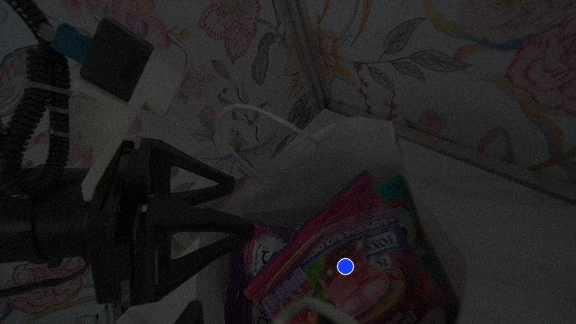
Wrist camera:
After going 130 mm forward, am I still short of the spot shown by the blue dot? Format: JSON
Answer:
{"result": false}
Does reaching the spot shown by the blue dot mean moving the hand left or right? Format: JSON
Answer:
{"result": "right"}
